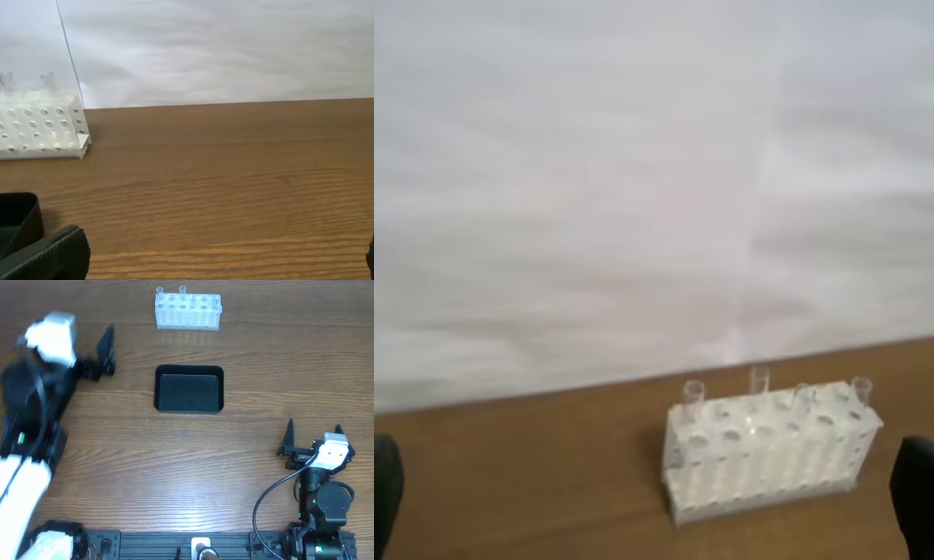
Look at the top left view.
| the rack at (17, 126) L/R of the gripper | Left. |
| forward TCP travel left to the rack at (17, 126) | 28 cm. |
